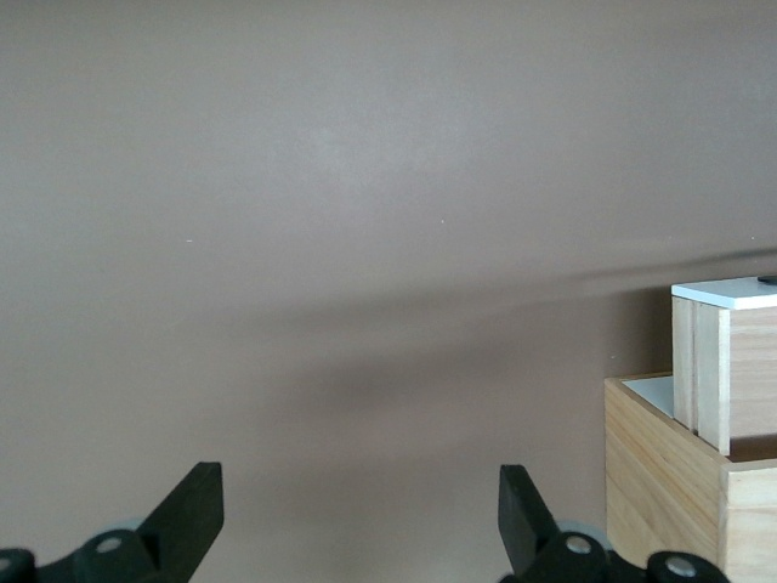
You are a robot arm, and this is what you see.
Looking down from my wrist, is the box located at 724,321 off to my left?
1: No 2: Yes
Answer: 1
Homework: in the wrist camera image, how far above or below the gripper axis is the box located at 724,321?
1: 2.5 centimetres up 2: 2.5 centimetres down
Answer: 1
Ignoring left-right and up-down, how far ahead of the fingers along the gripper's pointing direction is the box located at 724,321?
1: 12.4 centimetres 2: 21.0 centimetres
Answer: 2
